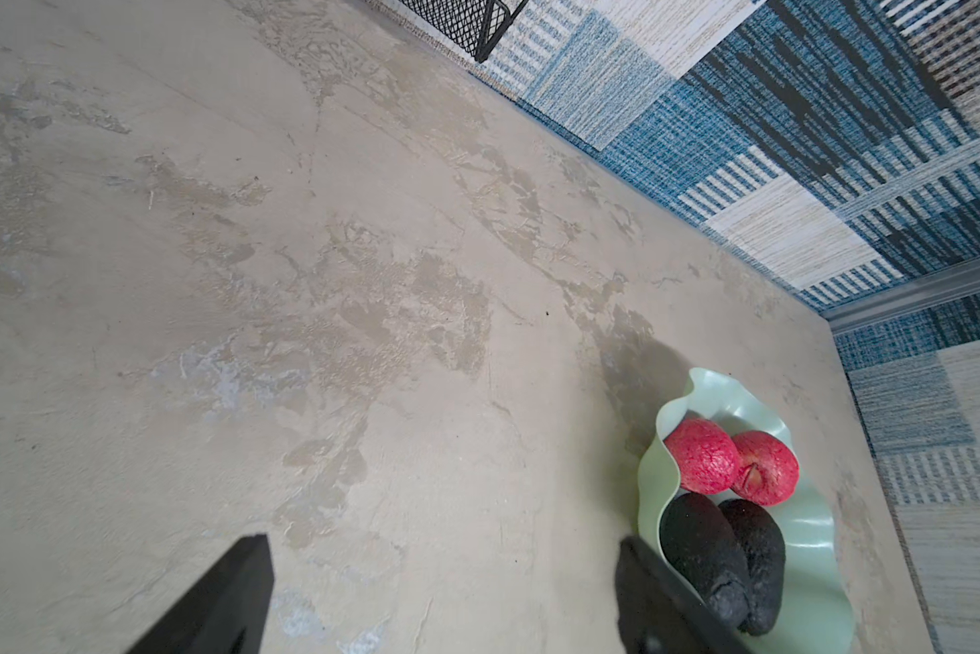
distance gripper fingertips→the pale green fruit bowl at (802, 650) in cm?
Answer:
42.3 cm.
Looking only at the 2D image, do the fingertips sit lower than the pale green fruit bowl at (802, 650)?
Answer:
No.
